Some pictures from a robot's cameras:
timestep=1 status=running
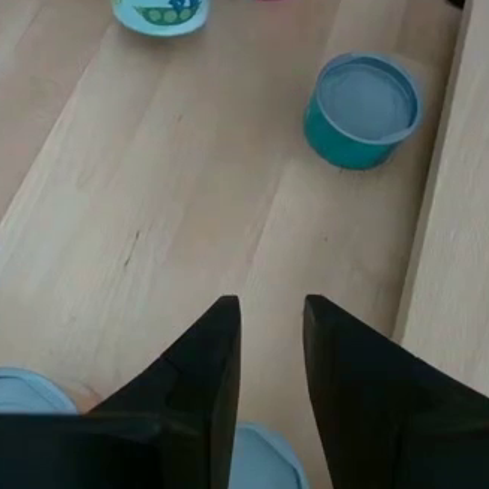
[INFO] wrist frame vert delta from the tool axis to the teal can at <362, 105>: Up: 2.7 cm
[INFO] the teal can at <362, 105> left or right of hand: Right
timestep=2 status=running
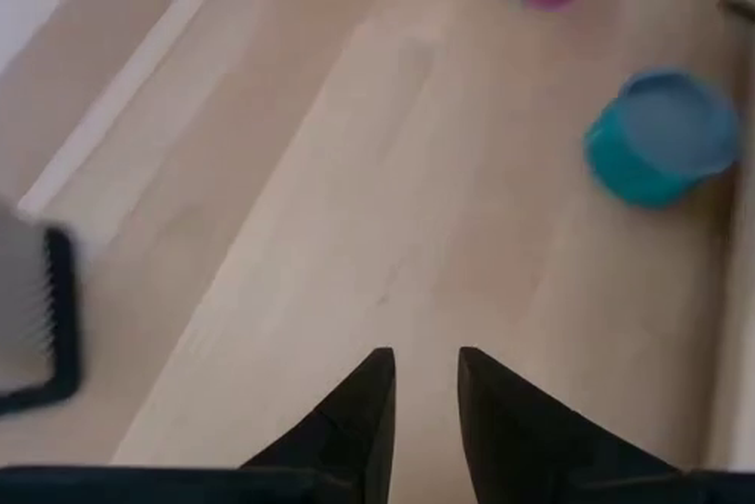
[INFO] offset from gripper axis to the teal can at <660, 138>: Right: 13.1 cm; up: 3.8 cm
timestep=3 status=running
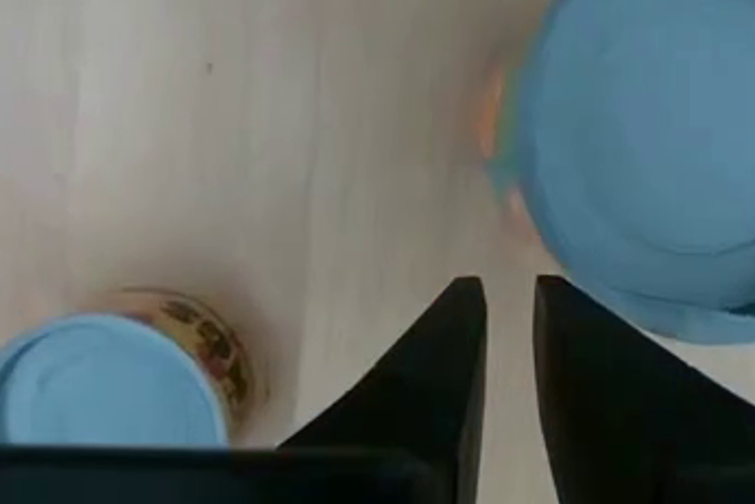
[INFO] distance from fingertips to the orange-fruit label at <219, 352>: 10.6 cm
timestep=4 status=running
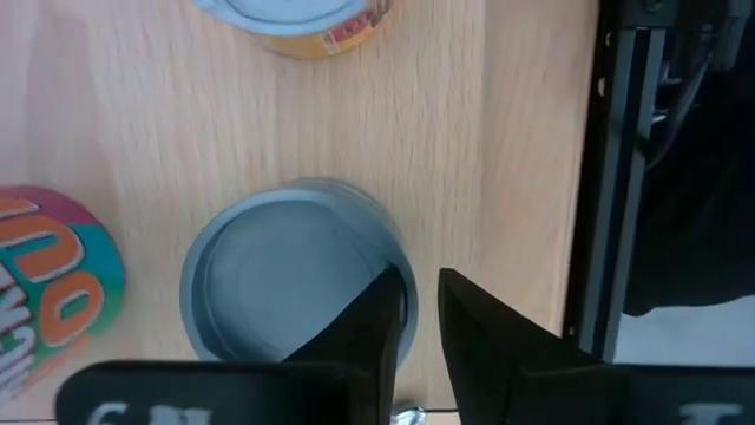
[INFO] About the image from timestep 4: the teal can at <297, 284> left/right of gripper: Left
